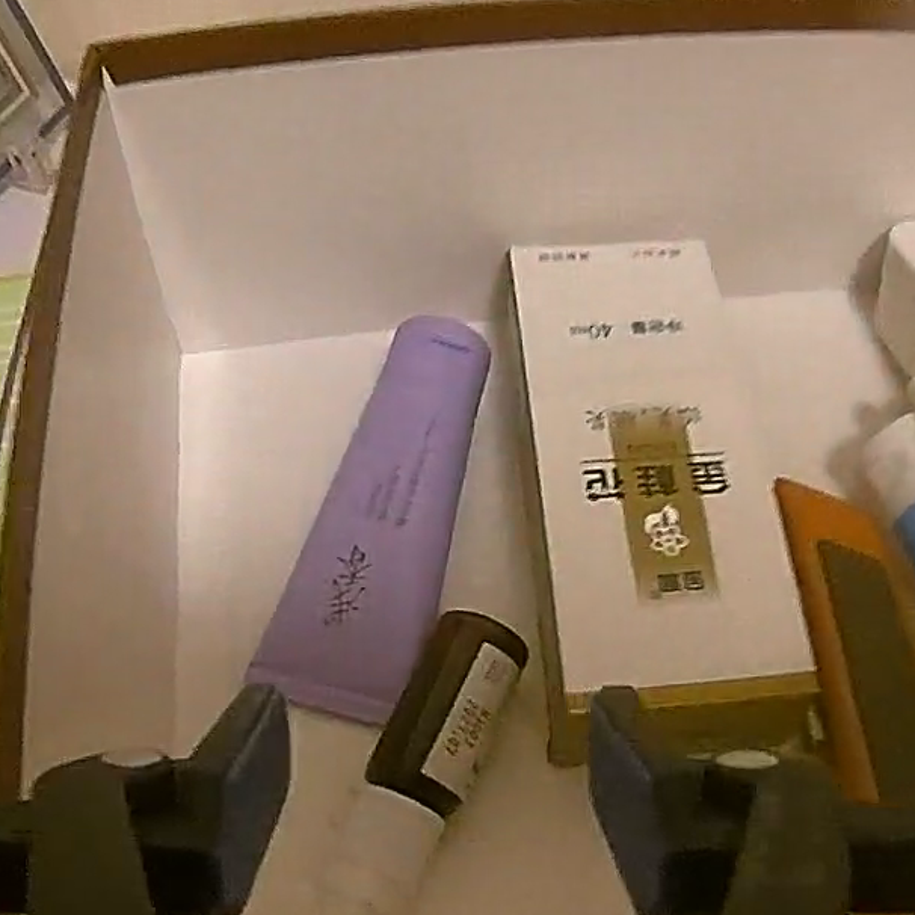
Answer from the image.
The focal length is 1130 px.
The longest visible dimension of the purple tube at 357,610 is four inches.
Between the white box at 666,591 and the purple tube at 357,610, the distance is three inches.
